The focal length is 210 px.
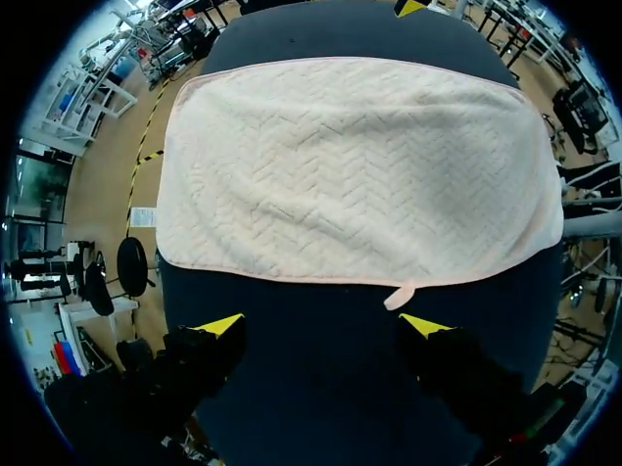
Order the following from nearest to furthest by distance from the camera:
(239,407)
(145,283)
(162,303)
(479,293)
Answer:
1. (479,293)
2. (239,407)
3. (145,283)
4. (162,303)

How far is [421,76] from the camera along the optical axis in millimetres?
200

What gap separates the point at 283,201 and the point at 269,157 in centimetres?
5.7

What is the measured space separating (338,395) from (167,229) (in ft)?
1.018

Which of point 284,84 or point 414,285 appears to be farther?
point 284,84

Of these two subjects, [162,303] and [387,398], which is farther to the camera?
[162,303]

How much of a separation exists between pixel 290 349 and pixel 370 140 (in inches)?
9.84

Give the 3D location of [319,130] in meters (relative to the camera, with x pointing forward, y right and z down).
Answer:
(0.214, 0.009, -0.115)

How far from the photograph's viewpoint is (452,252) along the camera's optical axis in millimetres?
187

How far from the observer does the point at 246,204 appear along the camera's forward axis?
0.725ft

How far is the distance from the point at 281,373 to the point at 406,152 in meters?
0.293

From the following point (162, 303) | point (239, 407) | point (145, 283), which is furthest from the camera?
point (162, 303)

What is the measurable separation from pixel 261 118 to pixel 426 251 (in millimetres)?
248

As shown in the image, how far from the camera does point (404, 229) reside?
196 mm

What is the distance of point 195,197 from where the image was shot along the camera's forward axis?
9.20 inches

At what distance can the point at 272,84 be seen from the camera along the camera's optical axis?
0.233 meters

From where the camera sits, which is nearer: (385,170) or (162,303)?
(385,170)

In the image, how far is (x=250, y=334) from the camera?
0.704 feet

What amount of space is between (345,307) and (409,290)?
0.070m

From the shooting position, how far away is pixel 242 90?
240 millimetres

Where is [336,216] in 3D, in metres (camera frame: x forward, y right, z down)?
(0.204, 0.025, -0.016)

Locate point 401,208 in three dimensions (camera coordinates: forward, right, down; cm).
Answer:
(19.8, 9.2, -2.6)

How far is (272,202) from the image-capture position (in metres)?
0.215
